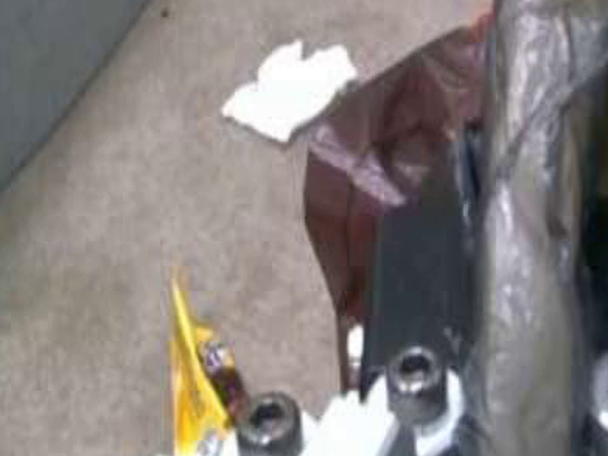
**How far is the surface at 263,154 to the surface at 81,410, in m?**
About 0.238 m, straight-line.

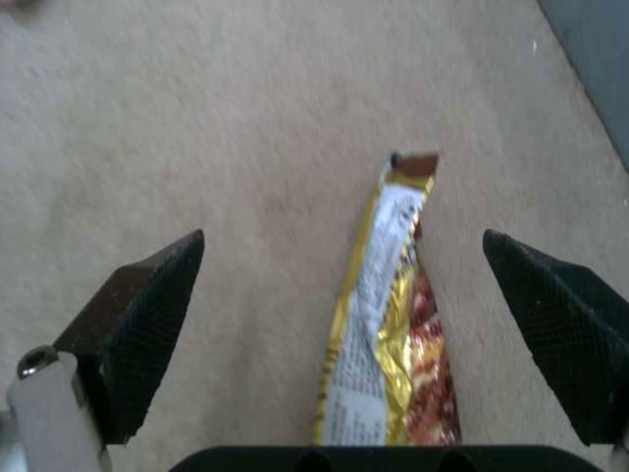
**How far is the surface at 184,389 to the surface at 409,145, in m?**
About 0.208 m, straight-line.

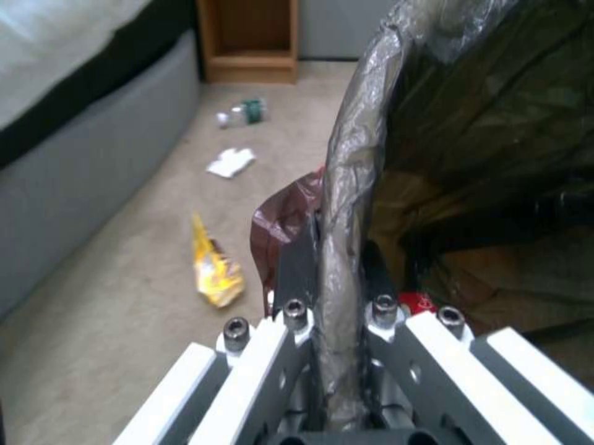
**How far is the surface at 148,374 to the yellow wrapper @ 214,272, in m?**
About 0.171 m, straight-line.

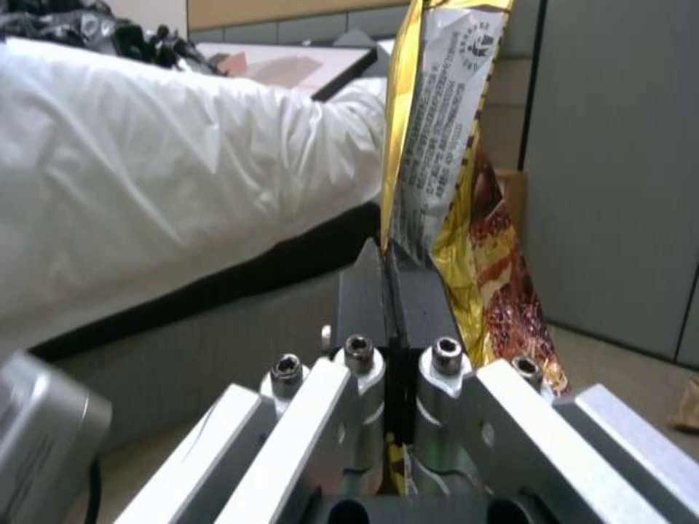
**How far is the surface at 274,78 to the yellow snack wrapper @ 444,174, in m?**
About 1.154 m, straight-line.

